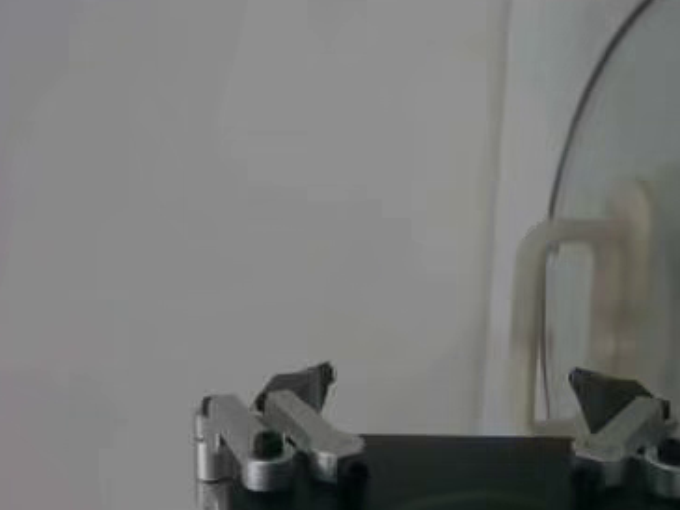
As far as I can tell, the surface at column 153, row 93 is 18.5 in from the camera.
The photo places the surface at column 679, row 378 at a depth of 8.8 in.
The extra depth of the surface at column 133, row 246 over the surface at column 656, row 175 is 10.3 in.
The camera sees the surface at column 427, row 129 at a depth of 18.6 in.
Relative to the camera, the surface at column 15, row 80 sits at a depth of 18.4 in.
